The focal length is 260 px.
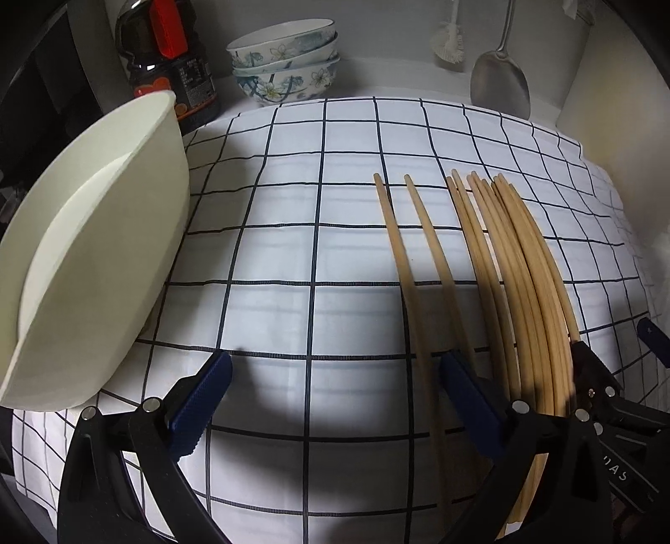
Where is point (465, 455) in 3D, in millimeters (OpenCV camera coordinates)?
(62, 83, 89)

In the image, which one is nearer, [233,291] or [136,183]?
[136,183]

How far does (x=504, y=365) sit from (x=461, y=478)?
61mm

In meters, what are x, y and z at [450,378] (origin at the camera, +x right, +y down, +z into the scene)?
(0.049, 0.042, 0.096)

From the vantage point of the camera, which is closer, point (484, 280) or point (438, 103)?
point (484, 280)

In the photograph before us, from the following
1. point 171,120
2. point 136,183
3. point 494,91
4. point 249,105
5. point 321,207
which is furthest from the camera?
point 249,105

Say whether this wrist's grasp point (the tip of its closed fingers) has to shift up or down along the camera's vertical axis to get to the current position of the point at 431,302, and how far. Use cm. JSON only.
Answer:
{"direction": "up", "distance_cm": 2.3}

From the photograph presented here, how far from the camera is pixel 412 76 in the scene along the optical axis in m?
0.26

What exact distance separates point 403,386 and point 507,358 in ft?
0.20

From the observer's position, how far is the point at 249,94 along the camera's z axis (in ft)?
0.68

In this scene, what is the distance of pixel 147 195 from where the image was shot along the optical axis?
0.09m

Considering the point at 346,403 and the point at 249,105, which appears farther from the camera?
the point at 249,105

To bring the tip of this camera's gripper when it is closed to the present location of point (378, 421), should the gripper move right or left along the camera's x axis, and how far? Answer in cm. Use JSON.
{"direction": "right", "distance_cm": 2.0}

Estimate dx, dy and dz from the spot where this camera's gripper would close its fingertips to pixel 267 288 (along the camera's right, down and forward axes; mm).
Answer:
(-36, -30, 3)

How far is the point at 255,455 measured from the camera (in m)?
0.09

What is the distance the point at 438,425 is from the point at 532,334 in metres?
0.07

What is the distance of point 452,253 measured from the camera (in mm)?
142

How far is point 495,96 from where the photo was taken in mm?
194

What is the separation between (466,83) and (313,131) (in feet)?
0.87

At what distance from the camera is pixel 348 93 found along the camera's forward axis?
260 mm

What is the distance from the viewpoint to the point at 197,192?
0.573 feet

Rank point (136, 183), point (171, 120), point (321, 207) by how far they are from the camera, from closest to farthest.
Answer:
point (136, 183) < point (171, 120) < point (321, 207)

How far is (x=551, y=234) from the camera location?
148 mm

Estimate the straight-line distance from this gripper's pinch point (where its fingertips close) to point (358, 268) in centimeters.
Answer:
4.4

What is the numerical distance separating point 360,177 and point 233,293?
0.383ft

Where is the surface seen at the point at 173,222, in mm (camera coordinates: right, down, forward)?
(-93, -33, 124)

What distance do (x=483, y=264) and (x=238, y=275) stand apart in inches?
5.64
